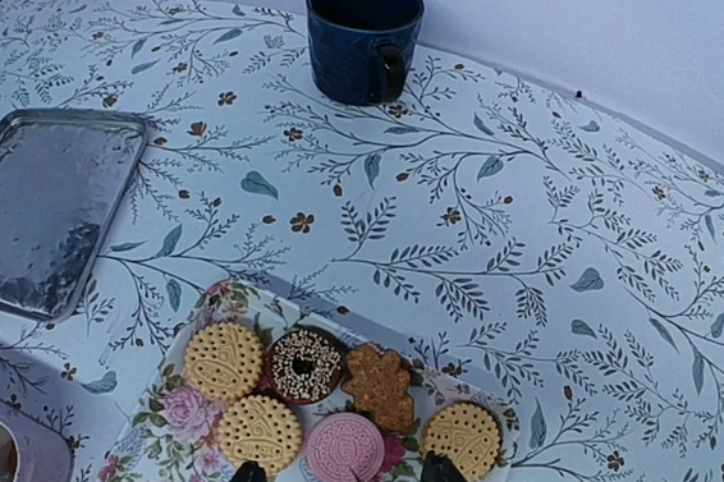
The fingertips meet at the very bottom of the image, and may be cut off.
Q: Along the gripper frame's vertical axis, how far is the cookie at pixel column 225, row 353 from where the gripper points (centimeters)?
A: down: 7.0 cm
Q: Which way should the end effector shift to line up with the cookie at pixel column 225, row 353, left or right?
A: left
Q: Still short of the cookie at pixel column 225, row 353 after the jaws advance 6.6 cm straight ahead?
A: yes
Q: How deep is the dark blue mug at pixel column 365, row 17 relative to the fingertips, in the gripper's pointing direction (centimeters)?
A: approximately 32.3 cm
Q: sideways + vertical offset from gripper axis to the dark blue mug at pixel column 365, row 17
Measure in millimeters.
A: right: 22 mm, up: 128 mm
